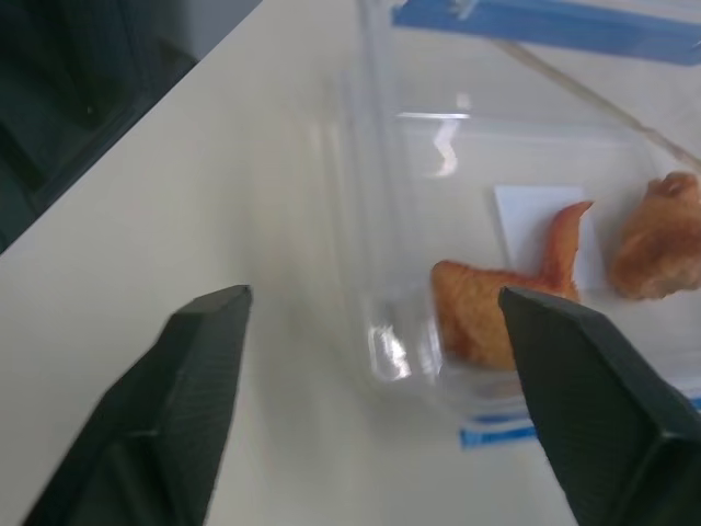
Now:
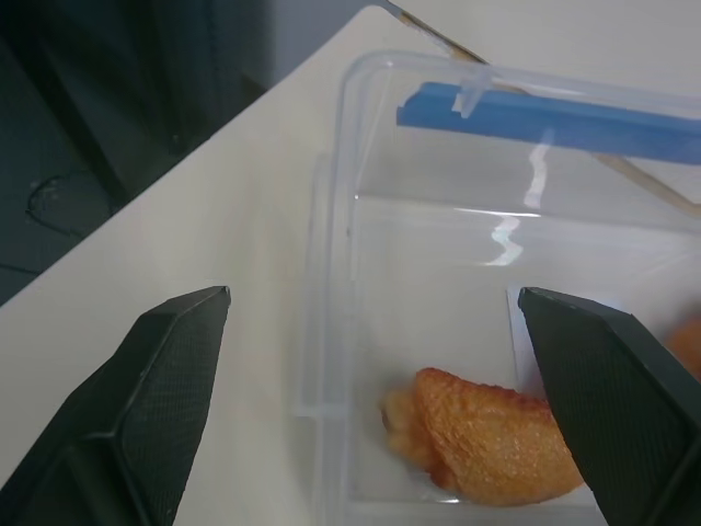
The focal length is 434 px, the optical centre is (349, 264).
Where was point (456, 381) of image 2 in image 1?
[468, 269]
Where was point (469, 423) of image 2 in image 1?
[486, 302]
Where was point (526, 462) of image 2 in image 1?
hidden
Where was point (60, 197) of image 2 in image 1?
out of view
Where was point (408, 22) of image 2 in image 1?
out of view
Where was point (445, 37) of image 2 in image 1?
out of view
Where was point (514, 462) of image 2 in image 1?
hidden
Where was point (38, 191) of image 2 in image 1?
out of view
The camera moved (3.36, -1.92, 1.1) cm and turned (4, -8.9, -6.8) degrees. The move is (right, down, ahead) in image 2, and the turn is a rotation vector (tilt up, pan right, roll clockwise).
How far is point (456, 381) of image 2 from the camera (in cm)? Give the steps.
In image 1: (468, 269)
Lens distortion: small
Corrected for the turn = (468, 269) rotated by (-4, 8.9, 6.8) degrees = (542, 320)
Parallax in x = 542 - 456 = 86 px
Pixels from centre = 542 - 349 = 193 px
Depth = (focal length * move right - pixels from centre * move ahead) / parallax = (434 * 3.36 - 193 * 1.1) / 86 = (1458.24 - 212.3) / 86 = 1245.94 / 86 = 14.5 cm
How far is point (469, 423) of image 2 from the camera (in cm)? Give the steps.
In image 1: (486, 302)
Lens distortion: small
Corrected for the turn = (486, 302) rotated by (-4, 8.9, 6.8) degrees = (558, 358)
Parallax in x = 558 - 469 = 89 px
Pixels from centre = 558 - 349 = 209 px
Depth = (focal length * move right - pixels from centre * move ahead) / parallax = (434 * 3.36 - 209 * 1.1) / 89 = (1458.24 - 229.9) / 89 = 1228.34 / 89 = 13.8 cm
